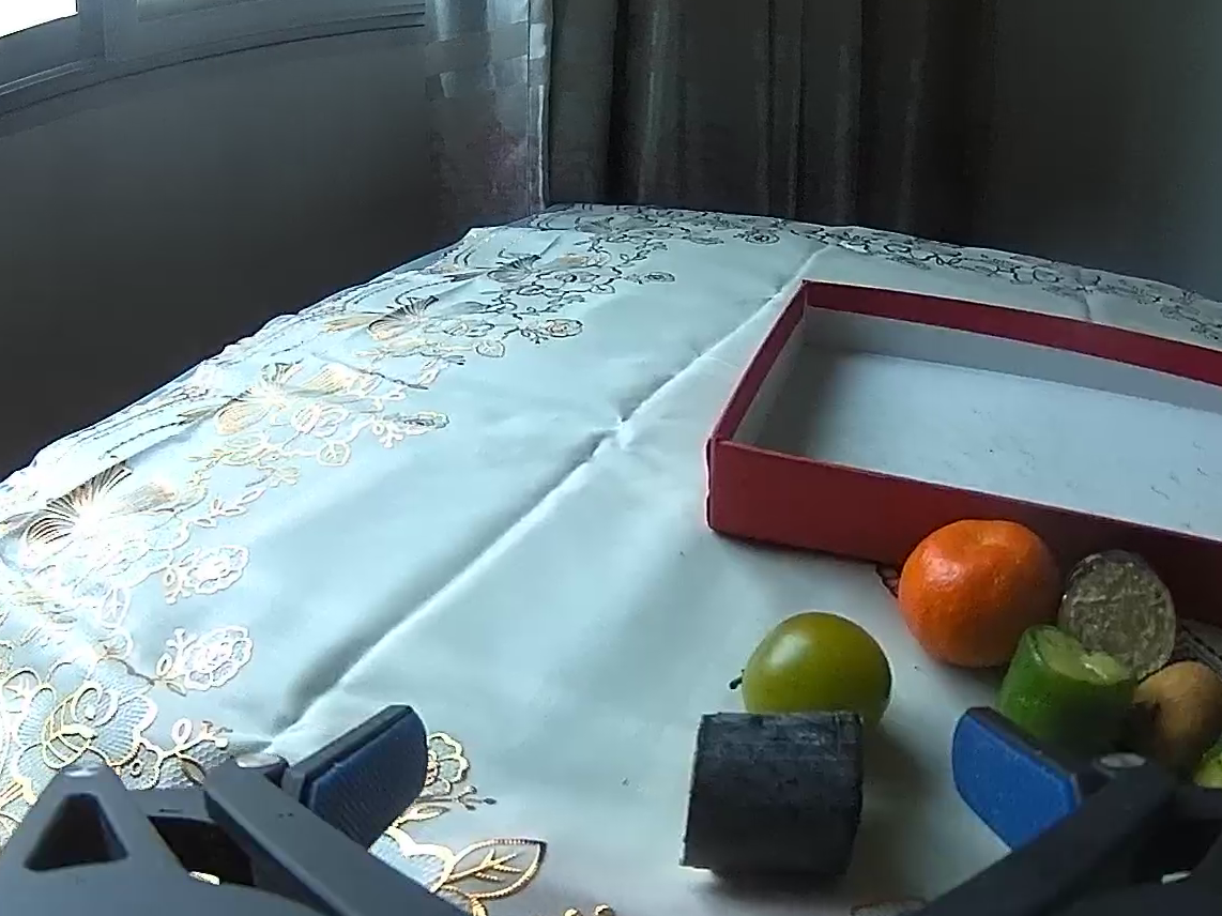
What's the range from the camera to the green tomato at (818, 659)? [centimeters]
From the viewpoint of this photo, the green tomato at (818, 659) is 18.0 centimetres away.
Is the dark stubby cylinder at (776, 784)'s width bigger than 2 centimetres? Write 1 for yes and 0 for no.
1
The dark stubby cylinder at (776, 784) is how far from the camera? [centimeters]
From the viewpoint of this photo, the dark stubby cylinder at (776, 784) is 14.4 centimetres away.
